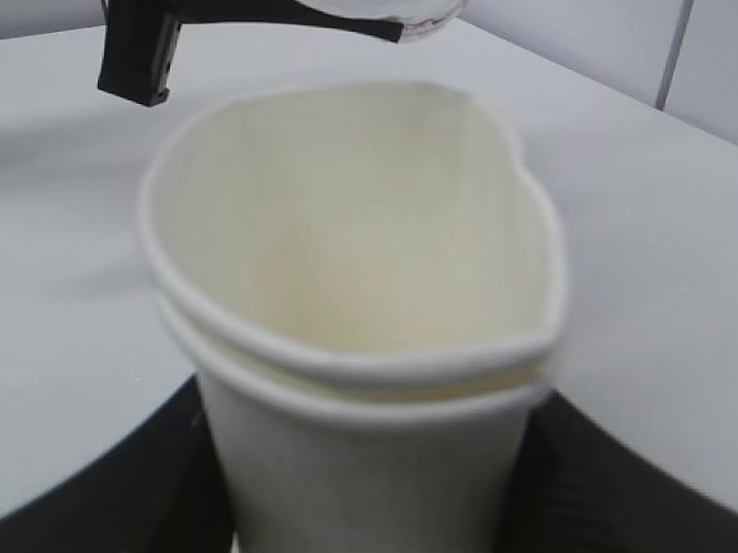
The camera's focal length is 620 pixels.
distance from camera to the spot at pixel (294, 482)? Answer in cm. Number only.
8.0

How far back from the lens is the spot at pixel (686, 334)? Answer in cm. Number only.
25.5

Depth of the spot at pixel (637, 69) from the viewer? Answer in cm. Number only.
44.4

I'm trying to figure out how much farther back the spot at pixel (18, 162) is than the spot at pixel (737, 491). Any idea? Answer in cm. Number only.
20.5

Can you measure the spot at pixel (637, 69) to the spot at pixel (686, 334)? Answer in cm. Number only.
26.3

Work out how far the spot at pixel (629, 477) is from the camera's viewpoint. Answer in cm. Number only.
7.4

